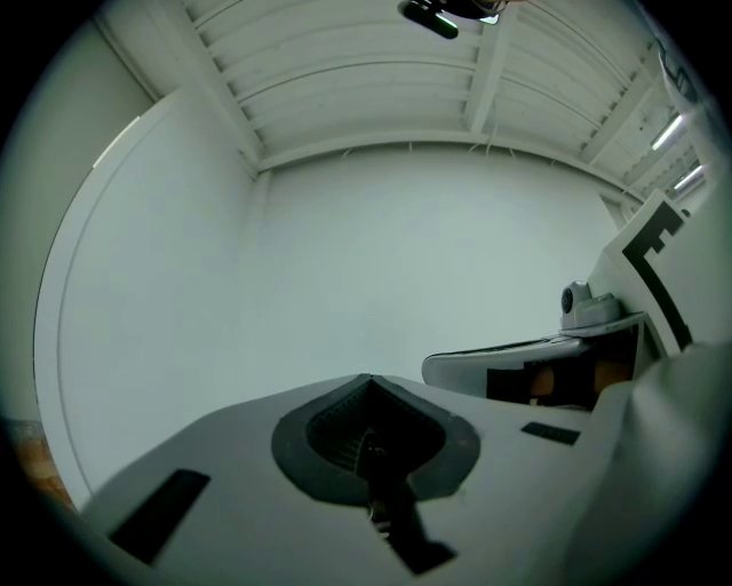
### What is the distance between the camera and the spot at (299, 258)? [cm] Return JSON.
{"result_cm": 104.7}

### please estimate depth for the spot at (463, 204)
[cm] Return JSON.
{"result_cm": 107.9}

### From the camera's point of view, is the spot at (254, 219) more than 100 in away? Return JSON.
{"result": false}

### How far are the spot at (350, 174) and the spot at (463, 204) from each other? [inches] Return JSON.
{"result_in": 35.2}

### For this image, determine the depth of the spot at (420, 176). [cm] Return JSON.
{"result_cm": 116.4}

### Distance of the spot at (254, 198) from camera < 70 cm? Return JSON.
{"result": false}

